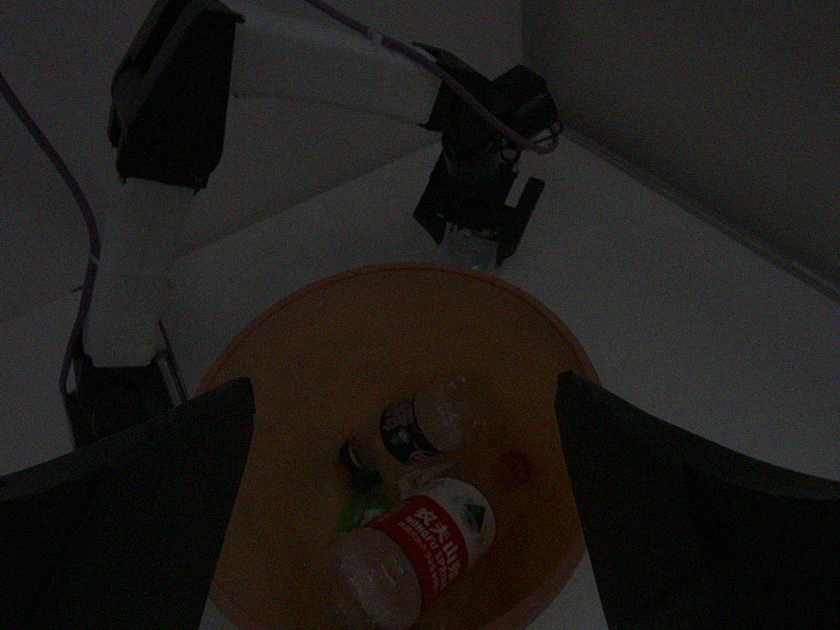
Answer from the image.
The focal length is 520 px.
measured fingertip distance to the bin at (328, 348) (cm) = 25.2
